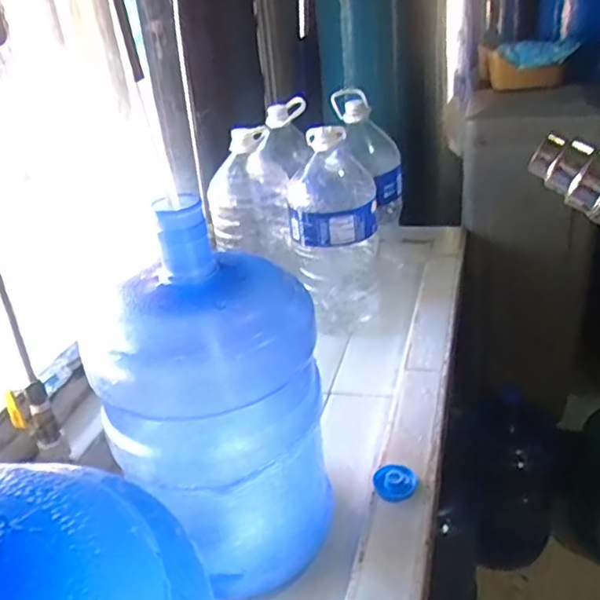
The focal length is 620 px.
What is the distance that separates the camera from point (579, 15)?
1.149 m

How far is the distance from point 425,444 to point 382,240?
21.00 inches

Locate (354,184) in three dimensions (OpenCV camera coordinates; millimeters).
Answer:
(100, -213, 1145)

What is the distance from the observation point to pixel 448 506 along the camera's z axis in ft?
4.784

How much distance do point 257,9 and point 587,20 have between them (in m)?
0.803

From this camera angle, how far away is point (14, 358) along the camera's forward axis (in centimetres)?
79.3

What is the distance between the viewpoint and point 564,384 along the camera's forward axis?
60.83 inches

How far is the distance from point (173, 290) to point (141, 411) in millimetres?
124

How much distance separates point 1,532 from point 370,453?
0.695m

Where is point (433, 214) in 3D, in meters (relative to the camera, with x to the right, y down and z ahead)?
(0.352, -0.224, 1.639)

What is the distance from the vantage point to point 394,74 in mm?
1514

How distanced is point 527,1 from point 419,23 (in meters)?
0.258

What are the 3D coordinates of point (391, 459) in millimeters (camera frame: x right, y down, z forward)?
(123, 214, 839)

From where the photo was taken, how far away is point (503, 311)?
1440 mm

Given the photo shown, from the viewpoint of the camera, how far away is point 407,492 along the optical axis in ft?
2.562

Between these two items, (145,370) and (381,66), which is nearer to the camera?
(145,370)

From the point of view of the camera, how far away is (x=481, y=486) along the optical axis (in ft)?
4.804

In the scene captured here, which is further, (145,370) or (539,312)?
(539,312)

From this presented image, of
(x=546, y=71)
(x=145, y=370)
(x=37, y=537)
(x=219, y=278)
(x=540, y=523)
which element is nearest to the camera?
(x=37, y=537)

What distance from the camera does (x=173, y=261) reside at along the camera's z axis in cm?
63.6

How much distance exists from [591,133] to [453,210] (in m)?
0.463

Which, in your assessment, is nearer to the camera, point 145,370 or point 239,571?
point 145,370

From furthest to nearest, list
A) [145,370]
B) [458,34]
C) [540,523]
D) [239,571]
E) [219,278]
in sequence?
[540,523] > [458,34] > [239,571] > [219,278] > [145,370]
